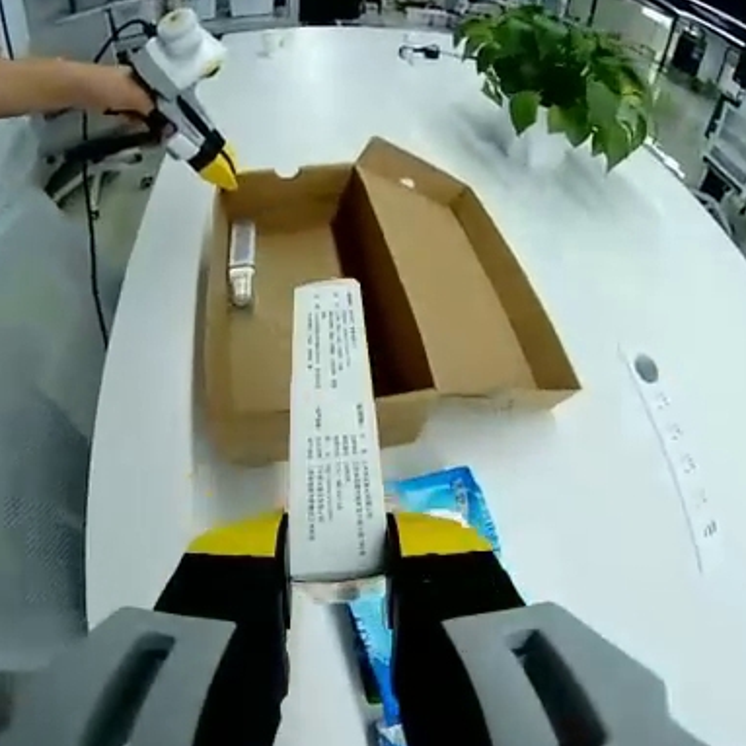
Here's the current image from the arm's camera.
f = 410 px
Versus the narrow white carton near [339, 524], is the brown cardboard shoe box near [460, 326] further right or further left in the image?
right
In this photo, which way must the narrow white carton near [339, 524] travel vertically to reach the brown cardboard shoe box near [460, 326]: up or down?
up
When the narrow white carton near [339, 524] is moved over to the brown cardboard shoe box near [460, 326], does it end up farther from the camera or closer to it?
farther
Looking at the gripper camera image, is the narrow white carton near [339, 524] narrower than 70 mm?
yes
